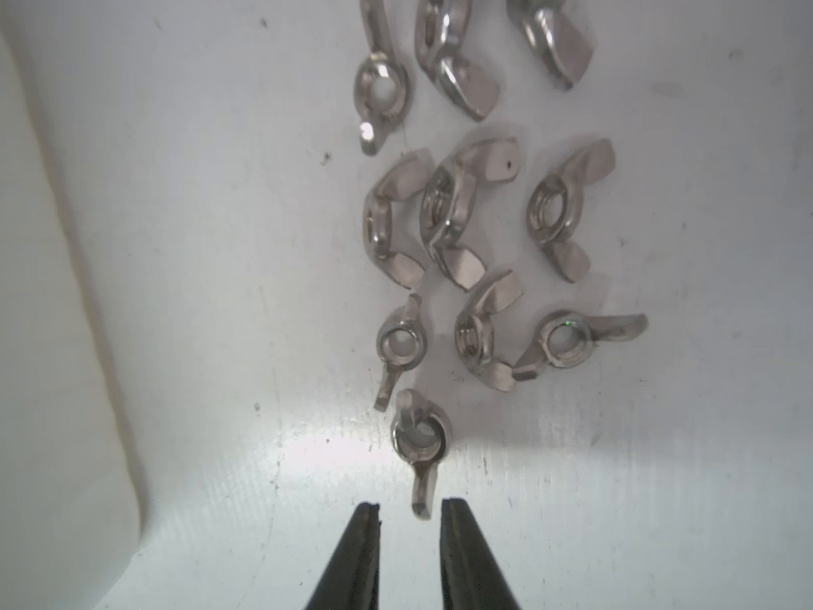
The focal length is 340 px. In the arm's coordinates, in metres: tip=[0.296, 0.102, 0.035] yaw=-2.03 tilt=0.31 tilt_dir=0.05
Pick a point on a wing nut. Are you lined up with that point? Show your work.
Wing nut: at (420, 440)
Where the gripper would land: (398, 461)
Gap right in the image ≈ 0.007 m
Gap up in the image ≈ 0.008 m
Image right, in the arm's axes = (cos(yaw), sin(yaw)) = (cos(-2.03), sin(-2.03)) = (-0.443, -0.896)
Image up, in the arm's axes = (-sin(yaw), cos(yaw)) = (0.896, -0.443)
Move = gap right × image right + gap up × image up = 0.007 × (-0.443, -0.896) + 0.008 × (0.896, -0.443) = (0.004, -0.010) m
Target = tip + move = (0.296, 0.102) + (0.004, -0.010) = (0.300, 0.092) m
Length of the move = √(0.004² + (-0.010)²) = 0.011 m
Lined up (within 0.02 m)? 0.011 < 0.02, so yes
